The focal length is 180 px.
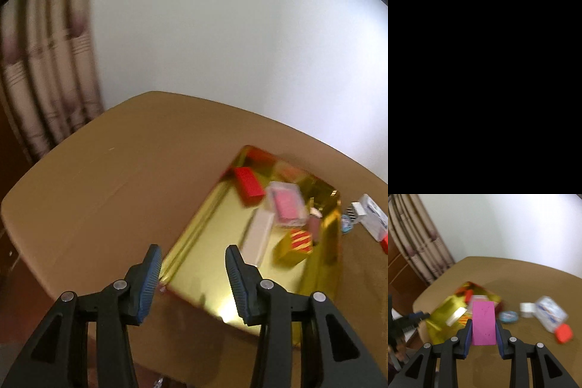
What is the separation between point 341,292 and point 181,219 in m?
0.25

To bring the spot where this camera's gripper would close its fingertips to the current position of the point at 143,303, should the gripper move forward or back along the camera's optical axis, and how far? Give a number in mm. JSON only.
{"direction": "back", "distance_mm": 59}

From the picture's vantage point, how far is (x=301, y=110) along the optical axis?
0.41m

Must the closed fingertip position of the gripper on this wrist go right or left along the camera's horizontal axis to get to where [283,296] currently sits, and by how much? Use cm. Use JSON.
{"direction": "right", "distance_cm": 3.9}

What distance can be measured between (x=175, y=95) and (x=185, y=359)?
0.64 metres

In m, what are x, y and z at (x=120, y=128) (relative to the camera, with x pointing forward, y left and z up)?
(0.393, 0.171, 0.156)

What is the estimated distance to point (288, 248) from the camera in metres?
0.18

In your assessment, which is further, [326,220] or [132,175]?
[132,175]

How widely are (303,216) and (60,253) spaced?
335 mm

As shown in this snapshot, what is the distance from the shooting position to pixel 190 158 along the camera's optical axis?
32.2 cm

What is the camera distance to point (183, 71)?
489 mm

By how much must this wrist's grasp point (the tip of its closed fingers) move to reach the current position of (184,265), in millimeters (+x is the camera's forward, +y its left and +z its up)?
(68, 11, -39)

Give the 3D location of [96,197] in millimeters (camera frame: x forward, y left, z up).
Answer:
(256, 149, -4)

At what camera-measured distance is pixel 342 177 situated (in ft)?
1.08

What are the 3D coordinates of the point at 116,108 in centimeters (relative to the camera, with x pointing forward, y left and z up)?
(47.1, 22.7, 25.2)

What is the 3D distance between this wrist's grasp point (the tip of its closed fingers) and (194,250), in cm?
8.4

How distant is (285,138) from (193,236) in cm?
35.0

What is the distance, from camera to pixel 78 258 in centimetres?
19.1

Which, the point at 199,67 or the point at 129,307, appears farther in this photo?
the point at 199,67

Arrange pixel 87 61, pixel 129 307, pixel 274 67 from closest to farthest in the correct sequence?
1. pixel 129 307
2. pixel 274 67
3. pixel 87 61

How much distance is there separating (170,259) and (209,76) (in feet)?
1.68

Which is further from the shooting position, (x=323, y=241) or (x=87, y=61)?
(x=87, y=61)

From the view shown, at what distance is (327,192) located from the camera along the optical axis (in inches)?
9.27

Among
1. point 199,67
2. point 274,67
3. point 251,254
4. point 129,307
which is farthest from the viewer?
point 199,67

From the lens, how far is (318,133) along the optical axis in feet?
1.40

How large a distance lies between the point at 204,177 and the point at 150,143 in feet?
0.46

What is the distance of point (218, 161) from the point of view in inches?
12.65
